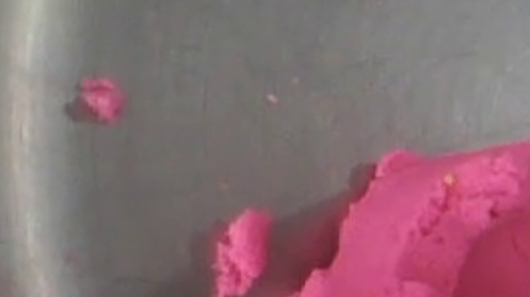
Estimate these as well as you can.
Q1. How long is the pink dough seen at <241, 251> physically?
A1. 1.4 cm

